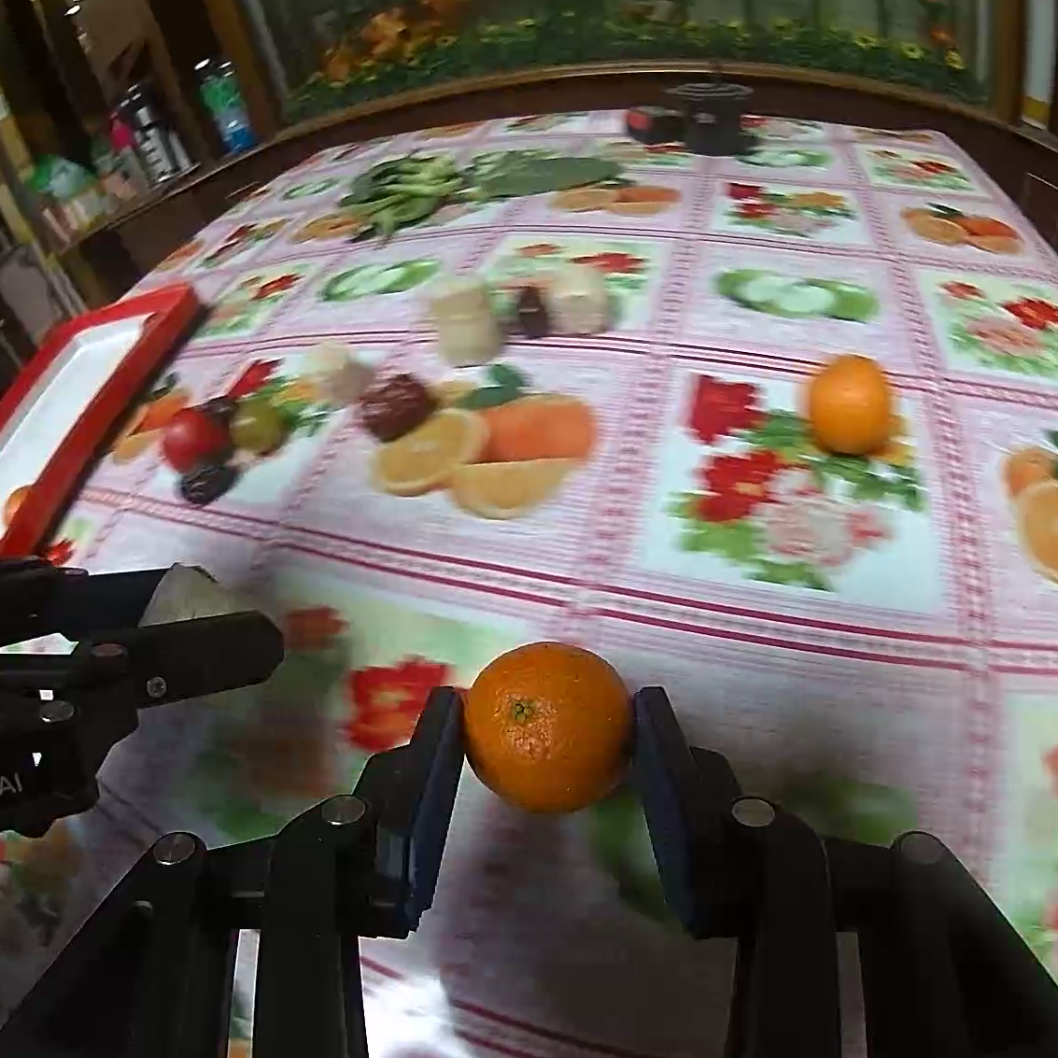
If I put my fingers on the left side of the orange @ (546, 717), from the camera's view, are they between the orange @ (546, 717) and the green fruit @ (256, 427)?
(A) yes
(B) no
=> (A) yes
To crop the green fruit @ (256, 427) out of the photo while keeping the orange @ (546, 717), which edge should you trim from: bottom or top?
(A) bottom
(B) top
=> (B) top
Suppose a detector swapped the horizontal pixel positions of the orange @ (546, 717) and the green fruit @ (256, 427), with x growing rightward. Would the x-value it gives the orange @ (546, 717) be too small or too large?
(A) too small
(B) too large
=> (A) too small
